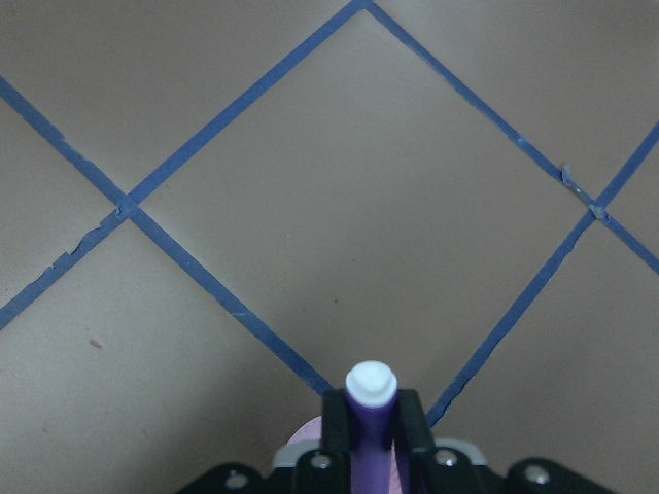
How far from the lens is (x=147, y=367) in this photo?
298 millimetres

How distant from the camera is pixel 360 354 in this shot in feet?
1.051

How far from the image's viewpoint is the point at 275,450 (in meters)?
0.300

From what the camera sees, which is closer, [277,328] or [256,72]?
[277,328]

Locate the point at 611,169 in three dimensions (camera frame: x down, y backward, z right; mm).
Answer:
(-64, -380, 222)

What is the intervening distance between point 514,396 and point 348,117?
231 millimetres

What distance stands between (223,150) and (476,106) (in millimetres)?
197

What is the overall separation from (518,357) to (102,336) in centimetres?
27.8

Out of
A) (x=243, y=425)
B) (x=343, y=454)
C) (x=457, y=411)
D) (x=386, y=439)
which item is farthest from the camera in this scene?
(x=457, y=411)

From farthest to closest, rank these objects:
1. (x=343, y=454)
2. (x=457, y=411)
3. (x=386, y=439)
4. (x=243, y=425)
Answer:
(x=457, y=411) → (x=243, y=425) → (x=386, y=439) → (x=343, y=454)

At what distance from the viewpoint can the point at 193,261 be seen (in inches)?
12.44

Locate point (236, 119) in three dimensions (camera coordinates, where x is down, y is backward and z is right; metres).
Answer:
(-0.092, -0.341, -0.068)

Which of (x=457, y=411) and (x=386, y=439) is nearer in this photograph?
(x=386, y=439)

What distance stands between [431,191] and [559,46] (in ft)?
0.582

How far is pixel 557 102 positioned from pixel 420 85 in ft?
0.377

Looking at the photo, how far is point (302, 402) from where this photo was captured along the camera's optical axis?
1.011ft

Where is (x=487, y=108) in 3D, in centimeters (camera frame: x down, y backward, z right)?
(-11.0, -37.5, 12.2)

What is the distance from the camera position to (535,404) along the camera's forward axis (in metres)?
0.331

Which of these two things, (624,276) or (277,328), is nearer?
(277,328)

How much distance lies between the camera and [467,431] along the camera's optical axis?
32.1 centimetres

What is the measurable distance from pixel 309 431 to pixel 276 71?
0.253 m

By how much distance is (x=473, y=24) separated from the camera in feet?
1.275

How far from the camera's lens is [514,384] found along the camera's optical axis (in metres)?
0.332
